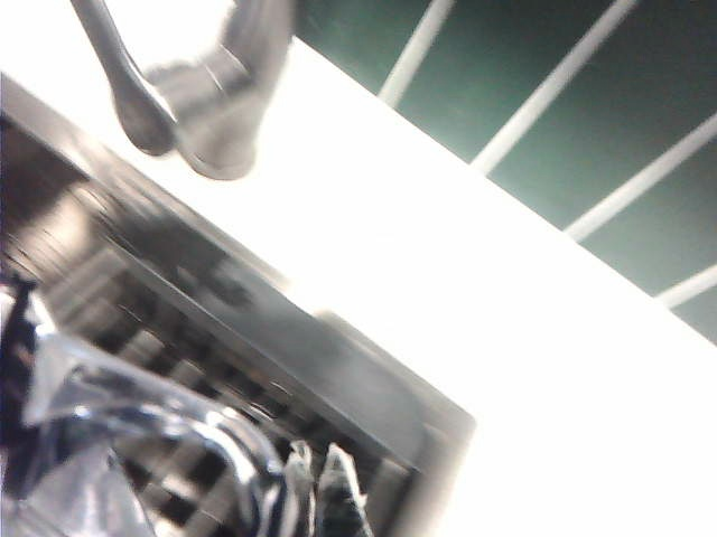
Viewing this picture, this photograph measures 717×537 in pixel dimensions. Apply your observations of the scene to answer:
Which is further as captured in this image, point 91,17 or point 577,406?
point 577,406

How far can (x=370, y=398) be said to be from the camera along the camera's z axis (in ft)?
0.929

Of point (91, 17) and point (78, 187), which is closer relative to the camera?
point (91, 17)

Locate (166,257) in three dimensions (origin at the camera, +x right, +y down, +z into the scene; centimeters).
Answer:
(-10.8, -0.5, 27.7)

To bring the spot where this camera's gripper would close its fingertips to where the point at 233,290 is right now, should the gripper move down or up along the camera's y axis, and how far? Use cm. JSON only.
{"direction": "up", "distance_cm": 2.4}

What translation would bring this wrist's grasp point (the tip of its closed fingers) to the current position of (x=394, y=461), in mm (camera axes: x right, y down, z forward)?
(25, 68, 180)

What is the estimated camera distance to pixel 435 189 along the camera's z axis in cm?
35.0

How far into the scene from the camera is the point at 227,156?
307mm

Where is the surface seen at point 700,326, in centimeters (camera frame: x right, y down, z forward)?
(22.4, 3.9, 34.1)

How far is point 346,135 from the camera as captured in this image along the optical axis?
1.163 ft

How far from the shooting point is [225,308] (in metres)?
0.275

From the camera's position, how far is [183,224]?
29.2cm

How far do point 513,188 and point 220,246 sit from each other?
0.192m

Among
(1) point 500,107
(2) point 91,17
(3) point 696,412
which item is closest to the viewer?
(2) point 91,17

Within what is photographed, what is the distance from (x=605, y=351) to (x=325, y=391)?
222 mm

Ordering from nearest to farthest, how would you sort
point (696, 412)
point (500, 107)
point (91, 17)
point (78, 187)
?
point (91, 17), point (78, 187), point (500, 107), point (696, 412)

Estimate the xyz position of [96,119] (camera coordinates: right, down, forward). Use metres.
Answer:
(-0.163, -0.090, 0.312)

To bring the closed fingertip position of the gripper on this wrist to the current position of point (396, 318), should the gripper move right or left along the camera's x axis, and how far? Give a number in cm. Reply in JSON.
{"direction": "right", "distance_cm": 2.9}

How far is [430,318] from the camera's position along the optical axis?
33.9cm

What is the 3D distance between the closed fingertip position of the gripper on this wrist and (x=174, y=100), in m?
0.186

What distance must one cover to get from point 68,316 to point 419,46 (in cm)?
24.3

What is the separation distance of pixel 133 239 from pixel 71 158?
63 millimetres

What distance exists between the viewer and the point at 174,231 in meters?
0.287

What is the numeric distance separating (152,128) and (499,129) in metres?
0.199

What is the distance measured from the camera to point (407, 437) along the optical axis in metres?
0.280

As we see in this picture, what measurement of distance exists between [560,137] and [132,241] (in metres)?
0.250
